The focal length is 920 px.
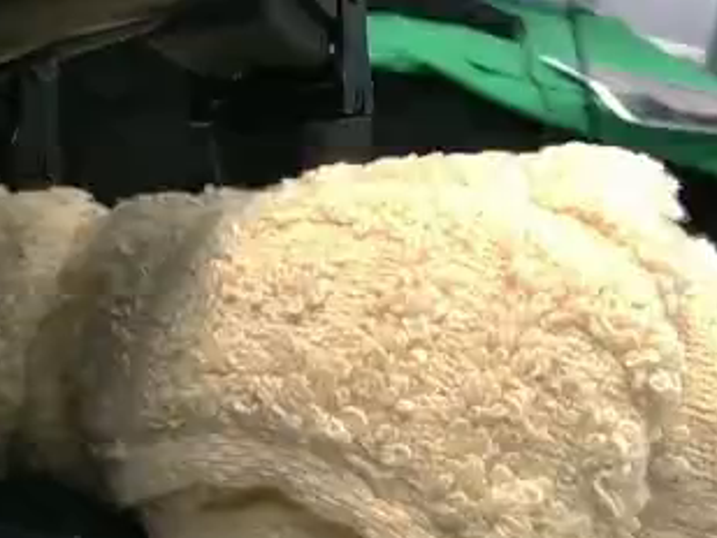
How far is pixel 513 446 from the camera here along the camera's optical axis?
3.81 inches

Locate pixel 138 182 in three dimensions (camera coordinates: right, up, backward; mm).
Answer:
(-196, 78, -796)

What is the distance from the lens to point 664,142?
0.812 meters

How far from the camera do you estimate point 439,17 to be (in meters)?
1.086

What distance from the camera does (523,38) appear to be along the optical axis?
3.568 ft

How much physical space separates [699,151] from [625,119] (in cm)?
7.3

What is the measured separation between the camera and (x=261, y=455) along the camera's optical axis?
0.308 feet

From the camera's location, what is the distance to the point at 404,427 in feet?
0.310

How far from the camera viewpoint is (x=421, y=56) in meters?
0.804

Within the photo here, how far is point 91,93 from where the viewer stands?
0.765 m

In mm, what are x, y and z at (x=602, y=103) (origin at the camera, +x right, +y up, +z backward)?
(208, 145, -818)

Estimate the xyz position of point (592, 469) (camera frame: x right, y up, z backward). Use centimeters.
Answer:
(2.4, -2.1, -9.9)

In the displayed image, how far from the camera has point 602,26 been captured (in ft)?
4.674
